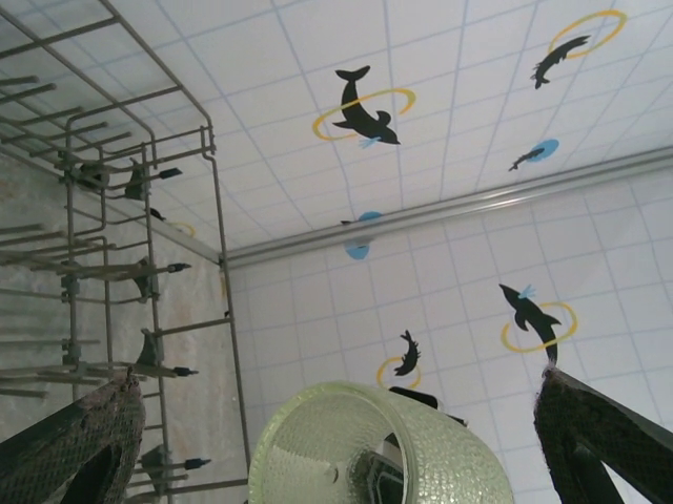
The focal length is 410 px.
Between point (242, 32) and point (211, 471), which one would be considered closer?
point (242, 32)

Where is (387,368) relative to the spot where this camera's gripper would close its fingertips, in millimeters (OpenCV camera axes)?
(96, 180, 674)

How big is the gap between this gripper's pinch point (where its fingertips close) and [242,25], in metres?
0.352

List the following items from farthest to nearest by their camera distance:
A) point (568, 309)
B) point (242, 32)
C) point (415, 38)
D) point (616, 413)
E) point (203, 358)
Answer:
point (568, 309) > point (203, 358) > point (415, 38) > point (242, 32) > point (616, 413)

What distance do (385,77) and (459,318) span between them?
0.483 m

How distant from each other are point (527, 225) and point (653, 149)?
26.3cm

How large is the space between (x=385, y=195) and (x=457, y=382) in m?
0.361

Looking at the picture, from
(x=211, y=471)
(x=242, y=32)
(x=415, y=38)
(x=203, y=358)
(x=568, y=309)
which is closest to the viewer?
(x=242, y=32)

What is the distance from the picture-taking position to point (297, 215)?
0.748 meters

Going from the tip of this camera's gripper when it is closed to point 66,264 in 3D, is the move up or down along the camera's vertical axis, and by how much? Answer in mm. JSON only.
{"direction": "up", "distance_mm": 24}

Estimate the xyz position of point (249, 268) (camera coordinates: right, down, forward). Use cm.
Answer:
(-18.0, 3.0, 86.8)

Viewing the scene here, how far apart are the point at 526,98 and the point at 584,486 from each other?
0.550 meters

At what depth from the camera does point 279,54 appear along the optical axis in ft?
1.274

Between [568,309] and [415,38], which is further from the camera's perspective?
[568,309]

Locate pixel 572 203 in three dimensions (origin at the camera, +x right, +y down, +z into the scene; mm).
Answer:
(453, -97, 781)

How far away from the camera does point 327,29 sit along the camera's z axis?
371 mm

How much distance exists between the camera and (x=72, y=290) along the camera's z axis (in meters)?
0.368

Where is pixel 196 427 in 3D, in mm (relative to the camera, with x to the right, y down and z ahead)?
(-200, 250, 588)

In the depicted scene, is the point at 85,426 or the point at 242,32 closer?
the point at 85,426

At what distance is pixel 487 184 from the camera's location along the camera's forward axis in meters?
0.764

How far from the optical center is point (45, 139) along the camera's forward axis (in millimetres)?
386

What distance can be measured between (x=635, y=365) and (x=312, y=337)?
1.870ft

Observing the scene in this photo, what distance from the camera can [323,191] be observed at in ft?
2.216

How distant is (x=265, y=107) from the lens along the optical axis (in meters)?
0.457

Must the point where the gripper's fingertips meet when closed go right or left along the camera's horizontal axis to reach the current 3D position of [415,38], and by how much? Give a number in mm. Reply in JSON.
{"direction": "right", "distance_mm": 77}

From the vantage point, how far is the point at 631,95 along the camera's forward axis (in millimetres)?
568

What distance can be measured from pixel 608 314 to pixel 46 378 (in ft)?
2.693
